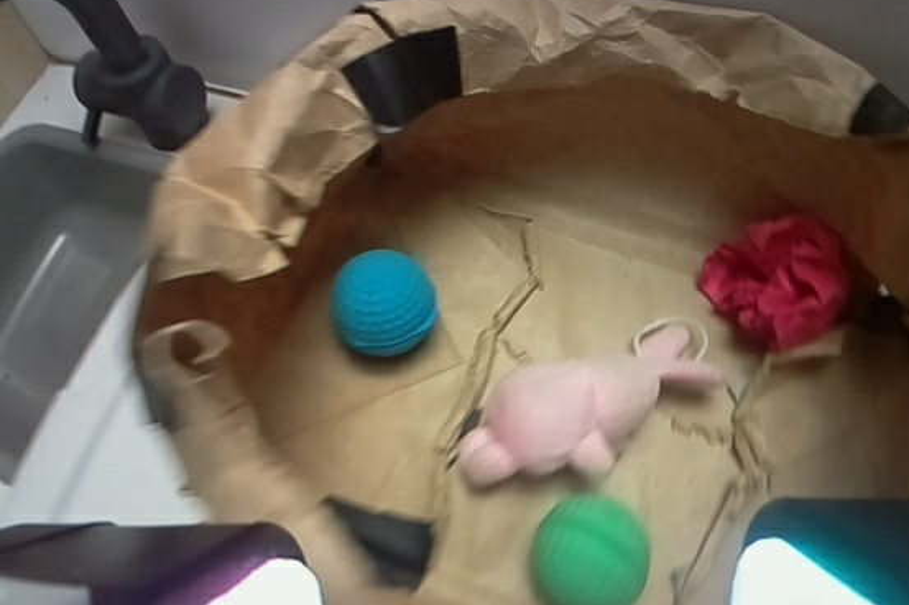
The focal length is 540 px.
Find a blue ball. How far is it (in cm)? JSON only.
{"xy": [385, 306], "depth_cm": 20.1}
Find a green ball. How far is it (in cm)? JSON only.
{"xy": [589, 558], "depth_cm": 17.5}
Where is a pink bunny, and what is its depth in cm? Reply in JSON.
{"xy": [556, 415], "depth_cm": 19.1}
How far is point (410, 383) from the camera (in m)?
0.225
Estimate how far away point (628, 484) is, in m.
0.214
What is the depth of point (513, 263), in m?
0.242
